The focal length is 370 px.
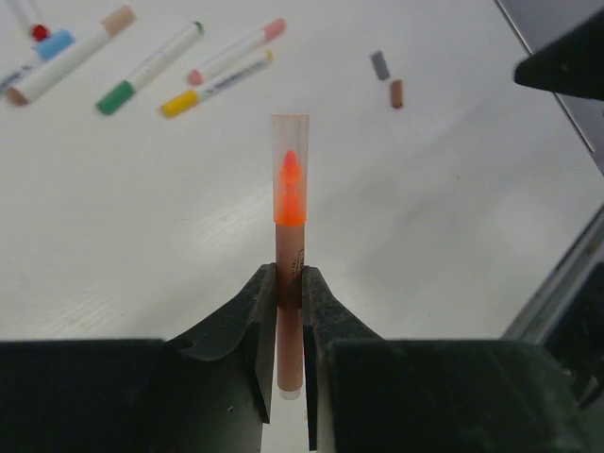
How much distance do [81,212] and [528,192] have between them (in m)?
0.505

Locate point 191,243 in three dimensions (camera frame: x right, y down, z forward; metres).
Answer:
(-0.092, 0.010, 0.298)

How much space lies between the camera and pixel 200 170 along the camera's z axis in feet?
1.028

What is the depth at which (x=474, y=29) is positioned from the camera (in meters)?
0.509

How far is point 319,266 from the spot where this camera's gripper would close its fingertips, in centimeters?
19.1

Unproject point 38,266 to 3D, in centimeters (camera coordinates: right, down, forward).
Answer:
(-18.5, 2.4, 25.3)

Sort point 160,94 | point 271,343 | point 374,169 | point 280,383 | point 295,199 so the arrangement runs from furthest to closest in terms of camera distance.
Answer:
point 374,169
point 160,94
point 280,383
point 295,199
point 271,343

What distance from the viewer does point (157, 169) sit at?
299 millimetres

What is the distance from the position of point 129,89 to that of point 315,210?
0.187 meters

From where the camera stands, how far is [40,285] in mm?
251

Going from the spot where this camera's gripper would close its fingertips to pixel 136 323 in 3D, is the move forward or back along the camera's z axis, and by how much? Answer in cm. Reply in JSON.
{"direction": "forward", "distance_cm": 12.1}

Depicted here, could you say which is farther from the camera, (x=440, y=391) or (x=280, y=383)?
(x=280, y=383)

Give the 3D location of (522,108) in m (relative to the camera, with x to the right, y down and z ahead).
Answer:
(0.307, -0.175, 0.516)

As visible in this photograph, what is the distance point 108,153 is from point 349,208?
21.6cm

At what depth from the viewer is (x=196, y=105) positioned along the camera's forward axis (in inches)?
12.75

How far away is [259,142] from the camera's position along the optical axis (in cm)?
34.1

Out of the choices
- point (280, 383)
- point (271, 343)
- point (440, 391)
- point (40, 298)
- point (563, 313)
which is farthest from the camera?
point (563, 313)

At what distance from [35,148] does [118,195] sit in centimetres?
6.5

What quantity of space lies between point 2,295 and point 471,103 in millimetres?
519

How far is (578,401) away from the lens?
430mm

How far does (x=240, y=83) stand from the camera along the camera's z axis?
345 mm

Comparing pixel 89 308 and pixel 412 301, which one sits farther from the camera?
pixel 412 301

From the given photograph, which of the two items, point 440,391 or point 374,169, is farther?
point 374,169

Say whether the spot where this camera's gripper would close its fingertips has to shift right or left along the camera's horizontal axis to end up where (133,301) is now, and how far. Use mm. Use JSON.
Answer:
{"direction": "left", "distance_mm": 121}

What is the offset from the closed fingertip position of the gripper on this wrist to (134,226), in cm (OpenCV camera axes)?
(-12.5, -2.1, 13.4)

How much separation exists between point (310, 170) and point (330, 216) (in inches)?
1.92

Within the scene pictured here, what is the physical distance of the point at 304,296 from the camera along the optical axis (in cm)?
10.7
